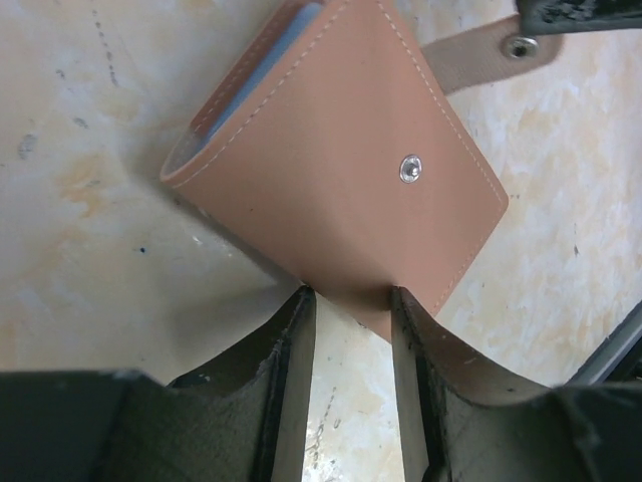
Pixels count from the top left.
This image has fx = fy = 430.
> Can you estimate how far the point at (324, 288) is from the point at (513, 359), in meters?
Straight line: 0.15 meters.
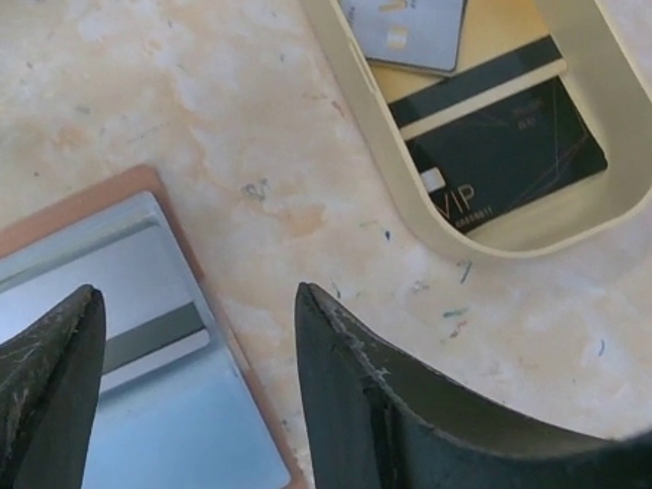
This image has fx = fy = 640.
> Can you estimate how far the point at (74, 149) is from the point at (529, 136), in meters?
Straight line: 0.20 meters.
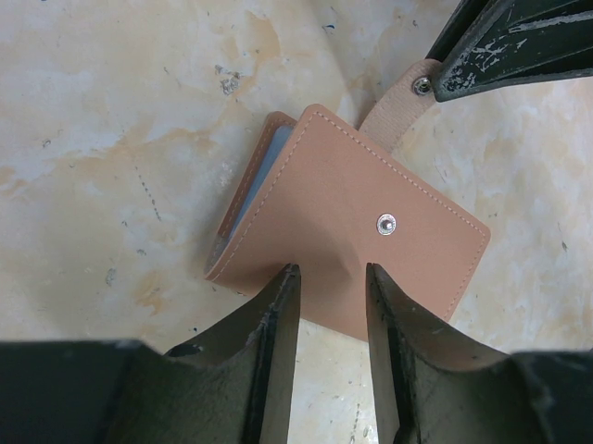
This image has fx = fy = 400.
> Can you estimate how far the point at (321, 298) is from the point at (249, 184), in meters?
Straight line: 0.06 meters.
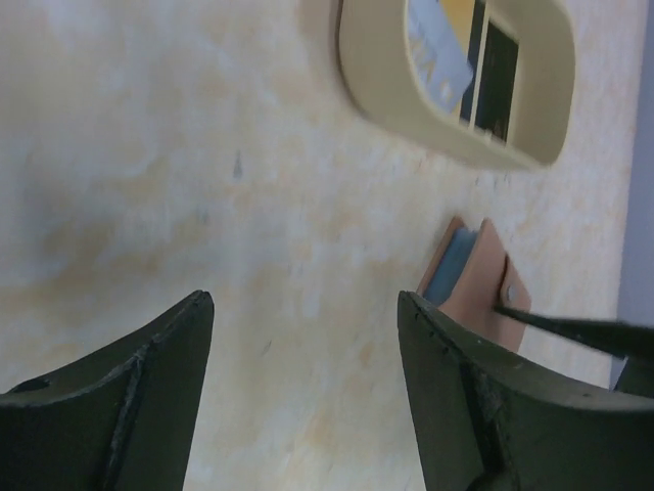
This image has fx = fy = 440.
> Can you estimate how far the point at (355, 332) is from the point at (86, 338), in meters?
Straight line: 0.14 meters.
